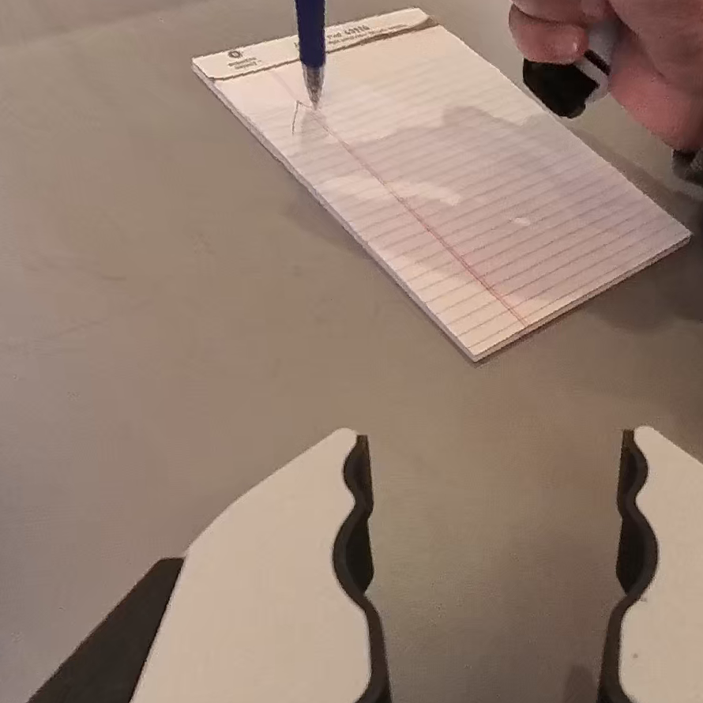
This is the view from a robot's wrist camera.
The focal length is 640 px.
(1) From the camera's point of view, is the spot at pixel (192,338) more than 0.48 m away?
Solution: no
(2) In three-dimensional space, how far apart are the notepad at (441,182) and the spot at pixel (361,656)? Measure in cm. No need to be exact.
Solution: 25 cm
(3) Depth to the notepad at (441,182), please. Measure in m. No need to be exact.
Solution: 0.30 m
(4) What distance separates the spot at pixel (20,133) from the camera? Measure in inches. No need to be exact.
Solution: 13 in
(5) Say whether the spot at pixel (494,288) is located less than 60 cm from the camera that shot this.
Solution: yes
